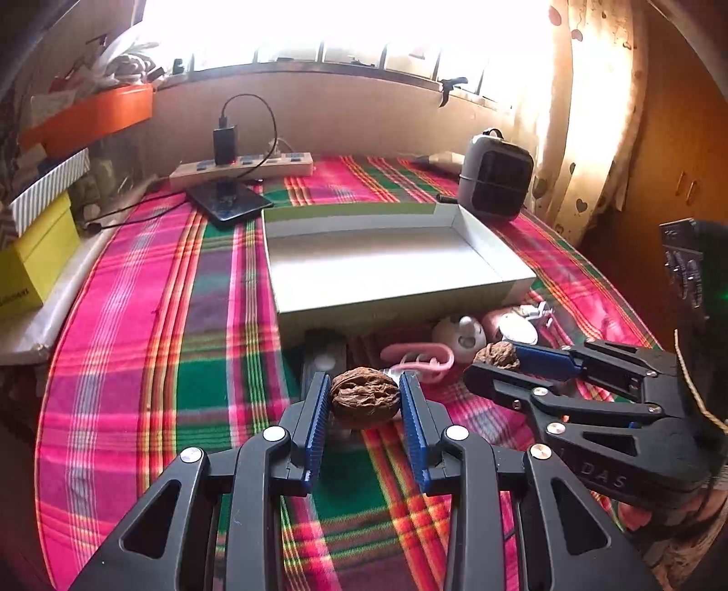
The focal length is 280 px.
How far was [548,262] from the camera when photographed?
13.70 inches

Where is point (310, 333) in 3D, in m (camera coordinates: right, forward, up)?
(-0.035, 0.179, -0.016)

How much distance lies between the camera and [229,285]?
225 mm

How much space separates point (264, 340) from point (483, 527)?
178 millimetres

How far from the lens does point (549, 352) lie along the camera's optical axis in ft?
0.47

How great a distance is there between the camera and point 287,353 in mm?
186

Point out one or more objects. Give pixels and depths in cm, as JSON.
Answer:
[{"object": "power strip", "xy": [241, 168], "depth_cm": 39.0}, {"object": "brown walnut", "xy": [364, 398], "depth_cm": 10.4}]

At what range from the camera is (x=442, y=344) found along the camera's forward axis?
0.19 meters

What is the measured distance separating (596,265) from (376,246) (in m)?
1.06

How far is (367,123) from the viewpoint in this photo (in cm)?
54.6

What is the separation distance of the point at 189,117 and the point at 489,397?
2.214 feet

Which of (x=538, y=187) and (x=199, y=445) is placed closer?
(x=199, y=445)

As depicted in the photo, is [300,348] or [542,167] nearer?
[300,348]

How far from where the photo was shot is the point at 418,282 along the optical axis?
0.26m

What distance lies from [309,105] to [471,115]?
42.4 centimetres

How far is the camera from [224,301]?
8.30 inches

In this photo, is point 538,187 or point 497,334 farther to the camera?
point 538,187

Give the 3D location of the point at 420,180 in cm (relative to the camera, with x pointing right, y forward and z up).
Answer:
(11.1, 50.3, 25.2)
